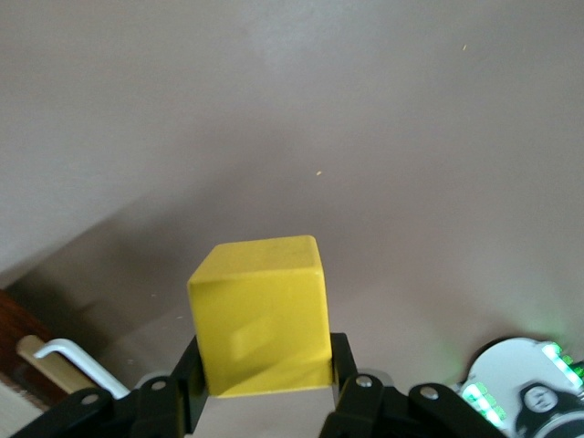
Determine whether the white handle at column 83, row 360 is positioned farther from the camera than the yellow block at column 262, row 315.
yep

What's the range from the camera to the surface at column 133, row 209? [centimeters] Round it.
~49 cm

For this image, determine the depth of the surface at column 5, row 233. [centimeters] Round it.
~48 cm

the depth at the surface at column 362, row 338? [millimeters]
~613 mm

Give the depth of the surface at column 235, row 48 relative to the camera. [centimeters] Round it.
~43 cm

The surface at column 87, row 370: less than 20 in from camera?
yep

